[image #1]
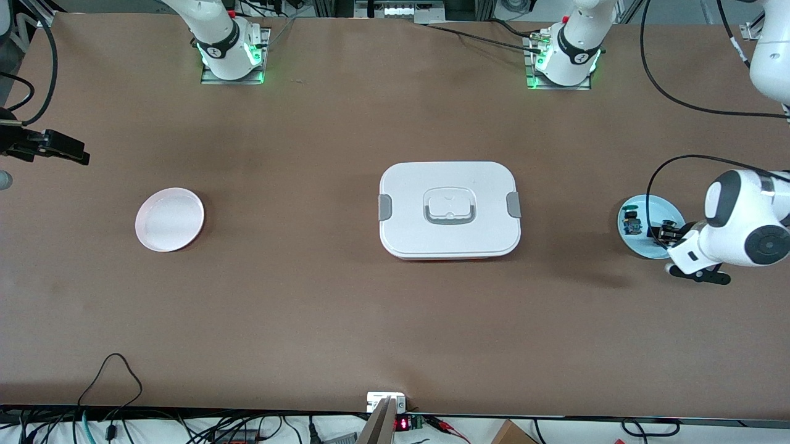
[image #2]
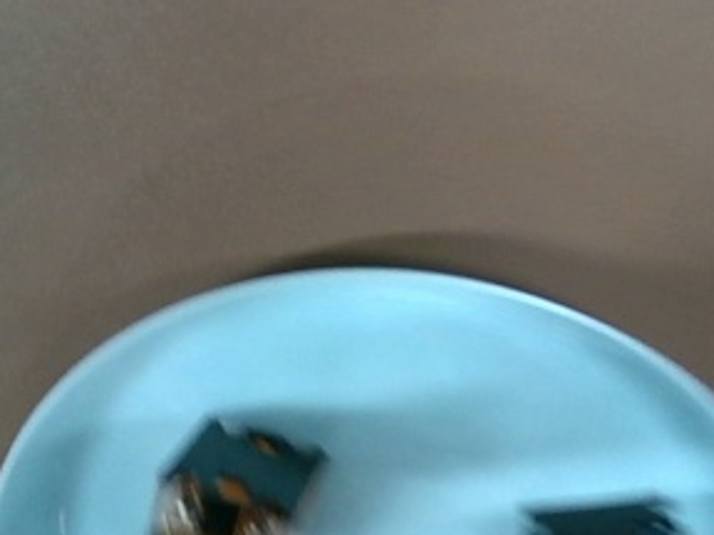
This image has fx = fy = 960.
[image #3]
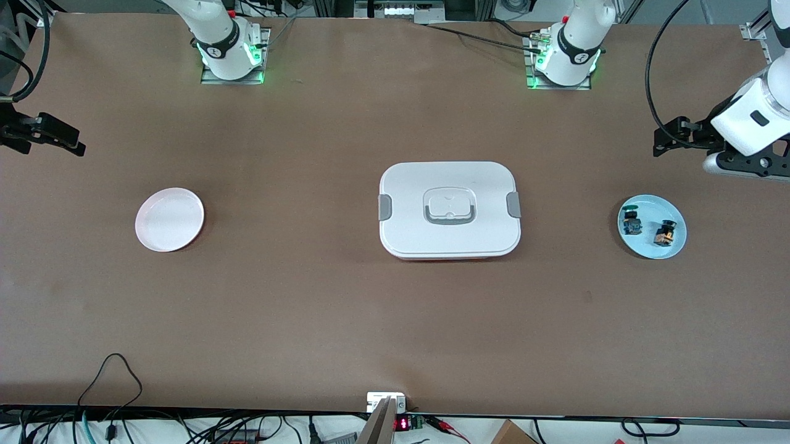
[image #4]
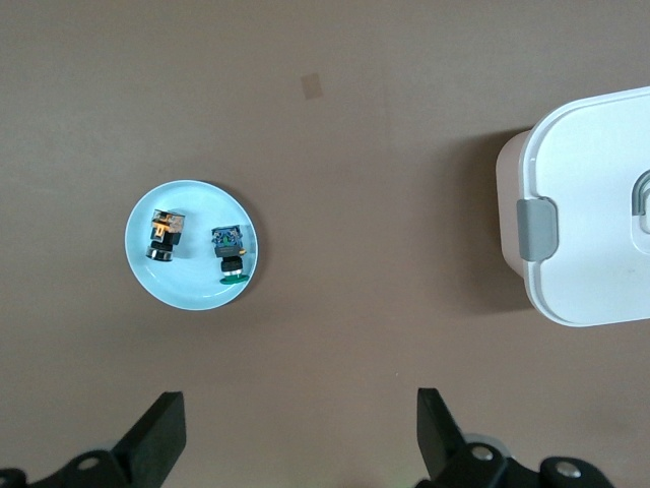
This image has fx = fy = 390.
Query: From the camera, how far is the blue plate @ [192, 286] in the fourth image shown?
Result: 0.568 m
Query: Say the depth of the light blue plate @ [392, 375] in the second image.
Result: 0.203 m
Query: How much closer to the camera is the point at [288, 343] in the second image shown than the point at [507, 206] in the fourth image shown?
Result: 0.272 m
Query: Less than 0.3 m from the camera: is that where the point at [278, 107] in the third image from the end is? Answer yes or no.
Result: Yes
